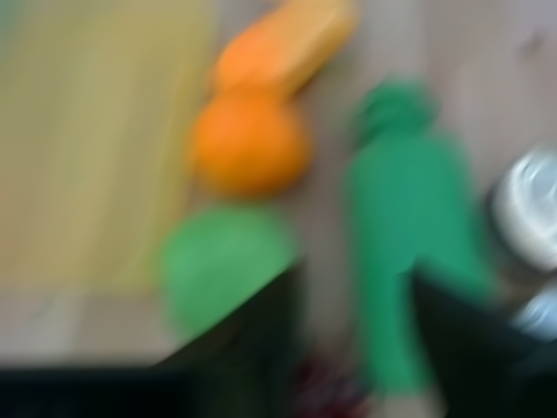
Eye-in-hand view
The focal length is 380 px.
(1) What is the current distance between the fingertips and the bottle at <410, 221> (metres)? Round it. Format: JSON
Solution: {"value_m": 0.10}
